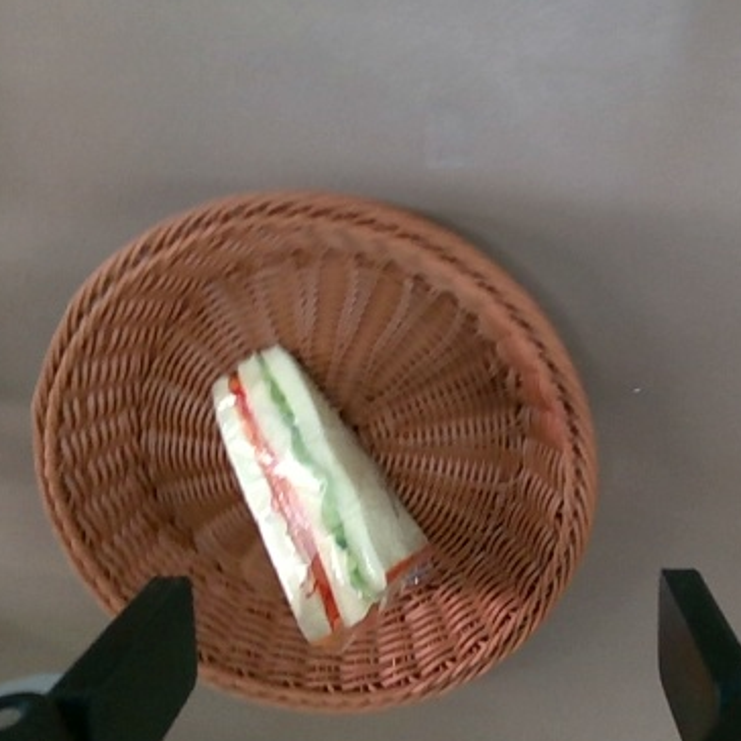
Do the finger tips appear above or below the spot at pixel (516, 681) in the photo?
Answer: above
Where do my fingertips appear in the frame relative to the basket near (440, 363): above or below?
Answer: below
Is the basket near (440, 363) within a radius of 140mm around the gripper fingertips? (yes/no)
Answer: no
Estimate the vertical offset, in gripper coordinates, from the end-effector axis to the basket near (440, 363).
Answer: 32mm down
